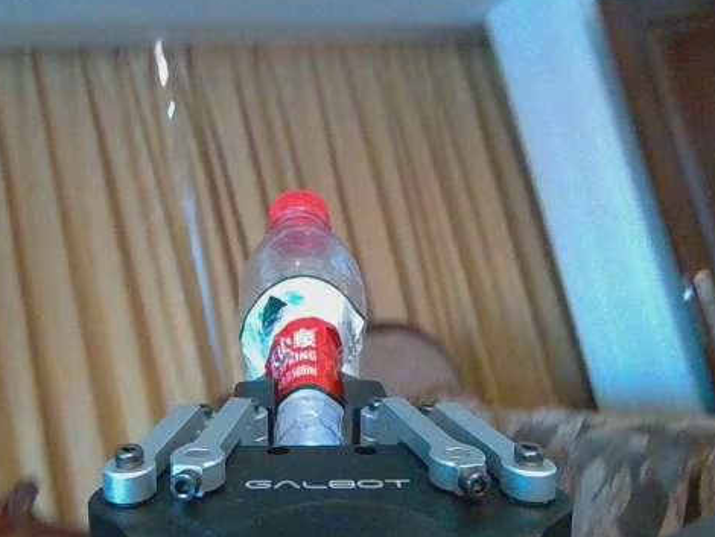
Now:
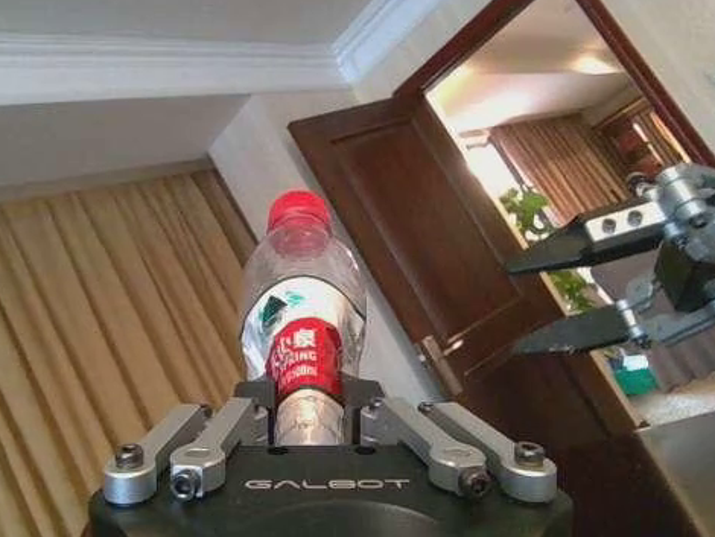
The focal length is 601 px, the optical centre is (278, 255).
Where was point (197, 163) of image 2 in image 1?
[464, 31]
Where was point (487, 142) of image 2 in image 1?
out of view
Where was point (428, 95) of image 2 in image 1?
out of view
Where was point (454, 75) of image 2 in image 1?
out of view
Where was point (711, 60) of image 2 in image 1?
out of view
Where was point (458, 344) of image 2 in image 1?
out of view
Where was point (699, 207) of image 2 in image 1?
out of view
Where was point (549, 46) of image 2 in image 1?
out of view
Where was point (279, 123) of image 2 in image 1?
out of view
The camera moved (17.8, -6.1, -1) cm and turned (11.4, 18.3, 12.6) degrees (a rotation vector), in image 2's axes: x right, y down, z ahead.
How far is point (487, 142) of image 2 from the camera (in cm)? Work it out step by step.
Same point in image 1: out of view, so can't triangulate
Estimated depth ≈ 304.0 cm
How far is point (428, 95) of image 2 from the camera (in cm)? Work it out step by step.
Same point in image 1: out of view, so can't triangulate
Estimated depth ≈ 285.7 cm
